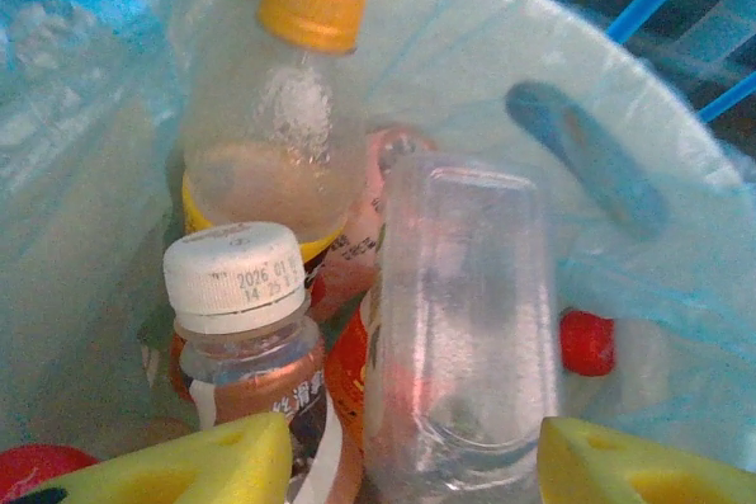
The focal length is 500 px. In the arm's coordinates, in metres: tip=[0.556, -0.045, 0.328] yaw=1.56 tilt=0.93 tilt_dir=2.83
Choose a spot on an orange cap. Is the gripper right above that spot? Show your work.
Orange cap: at (311, 5)
Going straight down, the gripper lands at: (346, 448)
Offset right in the picture ≈ -0.027 m
Offset up in the picture ≈ 0.112 m
Picture right, in the arm's axes = (cos(yaw), sin(yaw)) = (cos(1.56), sin(1.56)) = (0.011, 1.000)
Picture up, in the arm's axes = (-sin(yaw), cos(yaw)) = (-1.000, 0.011)
Move = offset right × picture right + offset up × picture up = -0.027 × (0.011, 1.000) + 0.112 × (-1.000, 0.011) = (-0.112, -0.026) m
Target = tip + move = (0.556, -0.045) + (-0.112, -0.026) = (0.444, -0.071) m
Distance to move = √((-0.112)² + (-0.026)²) = 0.115 m
Lined up (within 0.02 m)? 0.115 ≥ 0.02, so no
